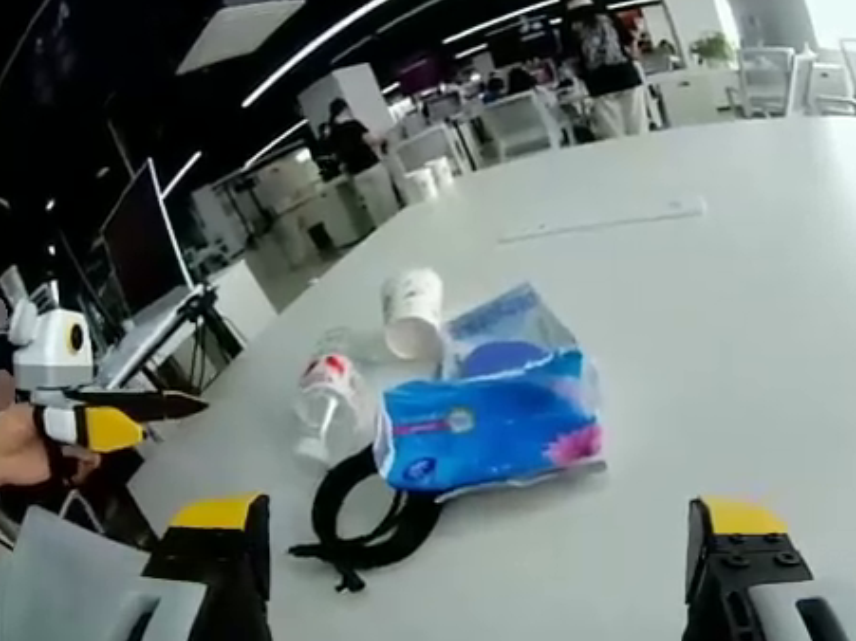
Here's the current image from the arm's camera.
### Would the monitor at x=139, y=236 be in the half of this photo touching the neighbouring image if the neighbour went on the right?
No.

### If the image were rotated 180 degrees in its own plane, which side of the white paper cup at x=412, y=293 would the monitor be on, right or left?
Right.

